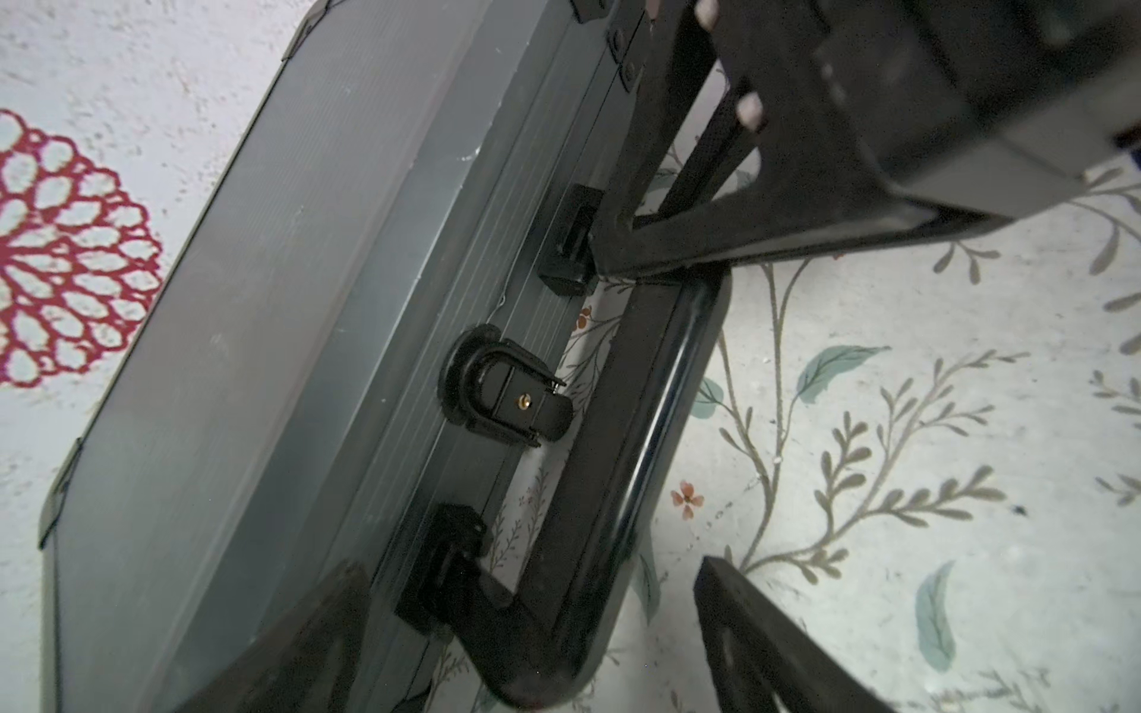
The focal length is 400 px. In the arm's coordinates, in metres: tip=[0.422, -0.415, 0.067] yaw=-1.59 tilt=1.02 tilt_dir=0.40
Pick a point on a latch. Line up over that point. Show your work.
Latch: pixel (514, 396)
Going straight down, the gripper lands at: (630, 567)
Offset right in the picture ≈ -0.015 m
Offset up in the picture ≈ 0.048 m
Picture right, in the arm's axes = (cos(yaw), sin(yaw)) = (cos(-1.59), sin(-1.59)) = (-0.019, -1.000)
Picture up, in the arm's axes = (-sin(yaw), cos(yaw)) = (1.000, -0.019)
Move = offset right × picture right + offset up × picture up = -0.015 × (-0.019, -1.000) + 0.048 × (1.000, -0.019) = (0.048, 0.014) m
Goal = tip + move = (0.422, -0.415) + (0.048, 0.014) = (0.470, -0.401) m
Length of the move = √(0.048² + 0.014²) = 0.050 m
Lined up before moving (within 0.02 m)? 0.050 ≥ 0.02, so no
